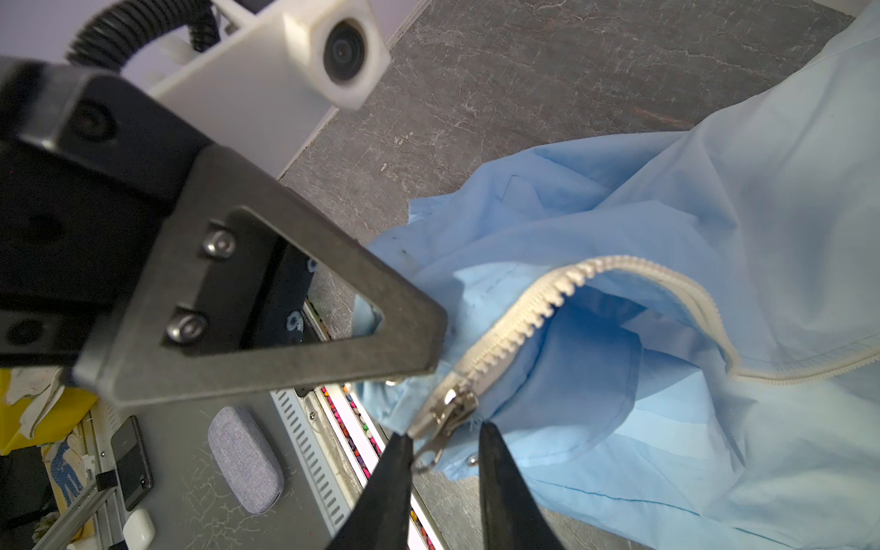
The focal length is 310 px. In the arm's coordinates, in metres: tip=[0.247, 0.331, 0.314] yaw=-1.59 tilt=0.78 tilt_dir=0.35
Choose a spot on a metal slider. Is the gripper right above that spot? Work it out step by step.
Metal slider: pixel (451, 405)
Going straight down, the gripper lands at: (528, 372)
Offset right in the picture ≈ 0.008 m, ignoring height (the point only appears left of the landing spot because of the viewpoint)
Offset up in the picture ≈ 0.012 m, ignoring height (the point only appears below the landing spot because of the viewpoint)
Picture right, in the arm's axes = (cos(yaw), sin(yaw)) = (cos(-1.59), sin(-1.59)) = (-0.019, -1.000)
Picture up, in the arm's axes = (-sin(yaw), cos(yaw)) = (1.000, -0.019)
Move = offset right · picture right + offset up · picture up = 0.008 · (-0.019, -1.000) + 0.012 · (1.000, -0.019) = (0.012, -0.008) m
New position = tip + move = (0.247, 0.331) + (0.012, -0.008) = (0.259, 0.323) m
Distance to move = √(0.012² + (-0.008)²) = 0.014 m
Lined up (within 0.02 m)? 0.014 < 0.02, so yes
